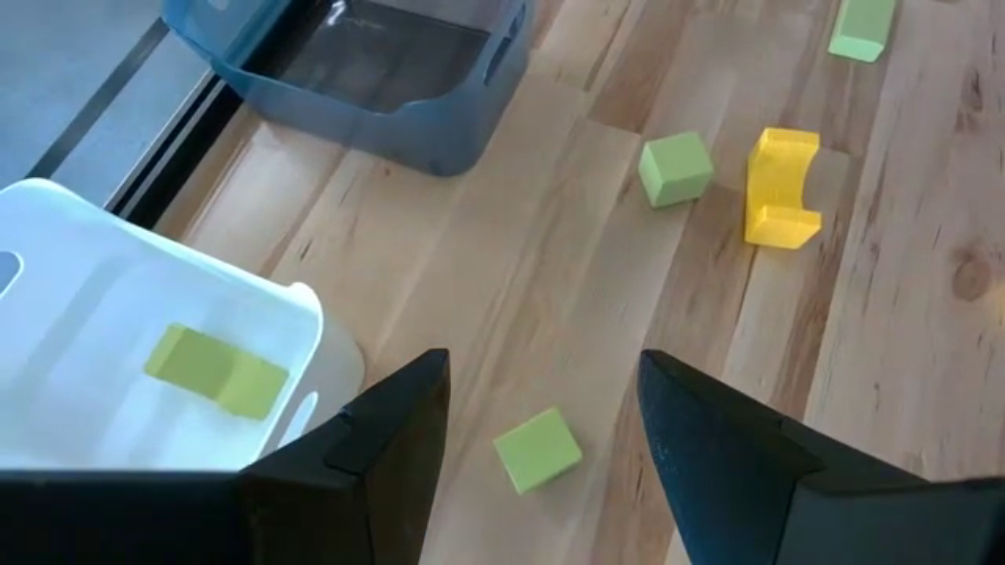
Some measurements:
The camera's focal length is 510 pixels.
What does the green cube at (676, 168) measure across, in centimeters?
Approximately 4.2 centimeters.
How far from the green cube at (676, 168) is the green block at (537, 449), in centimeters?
Approximately 17.2 centimeters.
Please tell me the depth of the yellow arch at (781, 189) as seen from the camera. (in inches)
Approximately 11.7 inches.
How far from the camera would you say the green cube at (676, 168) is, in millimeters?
Approximately 287 millimeters.
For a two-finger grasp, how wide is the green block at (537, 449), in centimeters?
Approximately 3.7 centimeters.
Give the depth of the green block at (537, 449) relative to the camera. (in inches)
Approximately 9.9 inches.
